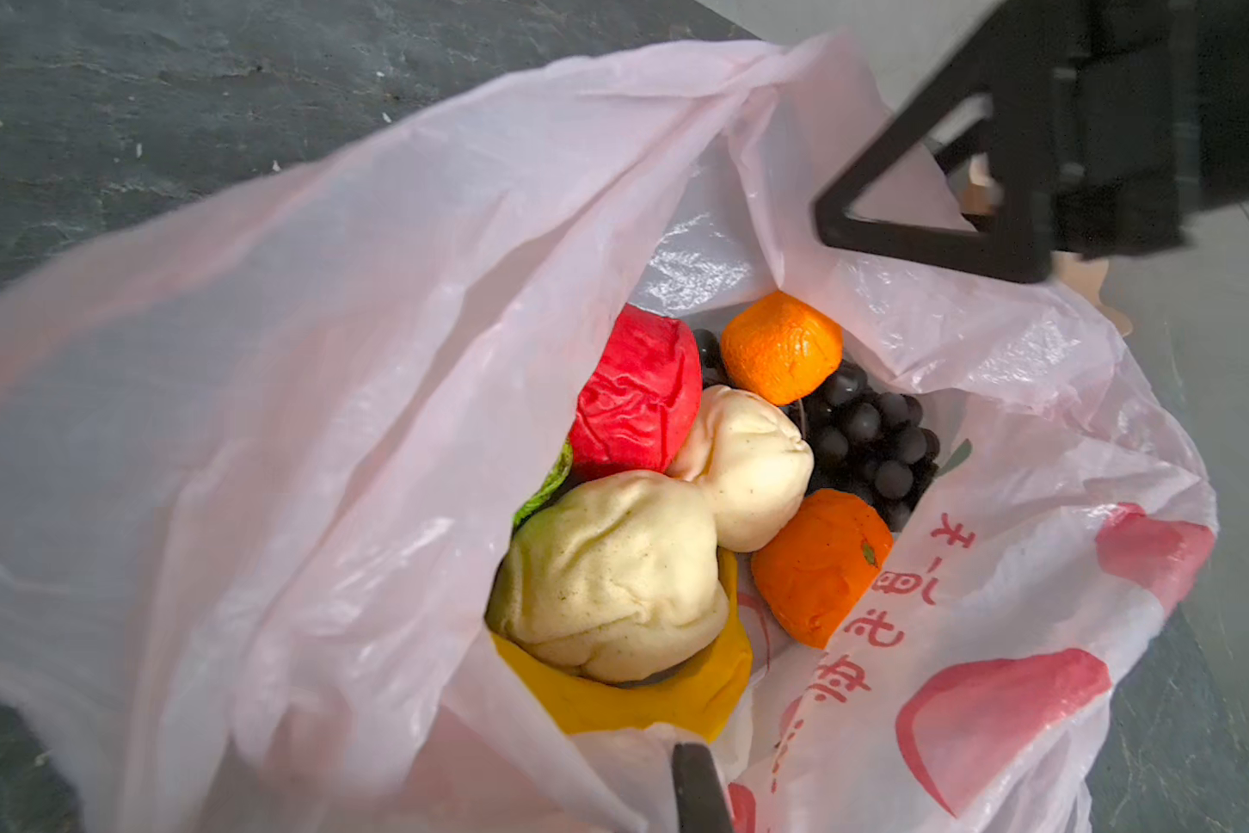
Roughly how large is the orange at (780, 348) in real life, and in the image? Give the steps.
Actual size ≈ 4.1 cm
Opposite edges: (745, 311), (817, 386)
Size in pixels = sqrt((817 - 745)^2 + (386 - 311)^2) = 104 px
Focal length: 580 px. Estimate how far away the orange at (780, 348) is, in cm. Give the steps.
Depth = focal length * actual size / size in pixels = 580 * 4.1 / 104 = 22.9 cm
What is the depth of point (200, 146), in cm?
20.9
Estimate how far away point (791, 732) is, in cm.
16.7
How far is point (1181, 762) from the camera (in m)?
0.46
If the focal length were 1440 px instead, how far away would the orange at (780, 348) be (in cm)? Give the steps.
Depth = focal length * actual size / size in pixels = 1440 * 4.1 / 104 = 56.8 cm
